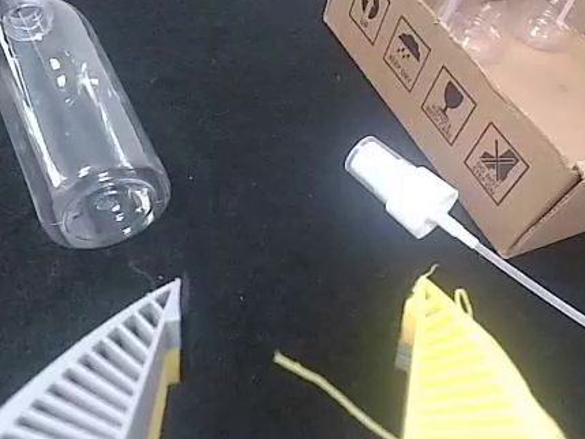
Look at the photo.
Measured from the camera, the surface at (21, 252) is 204 mm away.
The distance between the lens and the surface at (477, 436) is 93 mm.
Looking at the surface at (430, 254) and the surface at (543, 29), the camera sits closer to the surface at (430, 254).
